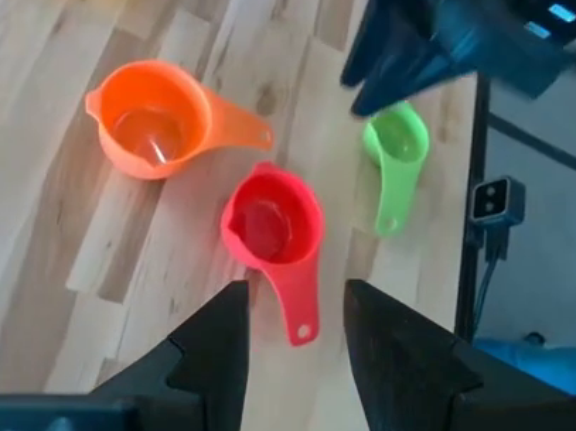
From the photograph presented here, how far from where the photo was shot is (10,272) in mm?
318

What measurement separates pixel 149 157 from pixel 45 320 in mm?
151

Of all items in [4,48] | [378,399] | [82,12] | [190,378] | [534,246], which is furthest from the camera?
[534,246]

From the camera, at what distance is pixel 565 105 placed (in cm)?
213.6

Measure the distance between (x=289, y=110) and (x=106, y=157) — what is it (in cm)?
18.2

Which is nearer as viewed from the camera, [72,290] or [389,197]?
[72,290]

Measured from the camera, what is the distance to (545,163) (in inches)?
77.43

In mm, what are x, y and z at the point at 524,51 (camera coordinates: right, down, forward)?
(100, -70, 201)

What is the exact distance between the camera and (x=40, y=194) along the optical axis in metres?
0.339

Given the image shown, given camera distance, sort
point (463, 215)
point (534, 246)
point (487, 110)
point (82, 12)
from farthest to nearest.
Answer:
point (534, 246) > point (487, 110) > point (463, 215) > point (82, 12)

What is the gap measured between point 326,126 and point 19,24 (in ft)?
0.947

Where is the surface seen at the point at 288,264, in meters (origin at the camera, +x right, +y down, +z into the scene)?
(-0.001, 0.039, 0.359)

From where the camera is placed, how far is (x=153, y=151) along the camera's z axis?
0.384 meters

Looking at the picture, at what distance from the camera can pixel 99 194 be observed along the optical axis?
0.359m

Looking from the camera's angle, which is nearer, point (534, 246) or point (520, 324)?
point (520, 324)

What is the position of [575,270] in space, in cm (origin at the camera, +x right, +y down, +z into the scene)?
(113.2, 21.9, 186.7)

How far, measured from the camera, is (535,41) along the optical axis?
0.203 meters

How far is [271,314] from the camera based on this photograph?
0.393m

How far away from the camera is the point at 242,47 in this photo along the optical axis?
454 mm

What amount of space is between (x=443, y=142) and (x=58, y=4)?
1.362 ft

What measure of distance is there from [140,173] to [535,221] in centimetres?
185.3

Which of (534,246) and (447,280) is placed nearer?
(447,280)

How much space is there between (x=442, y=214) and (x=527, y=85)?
0.994ft
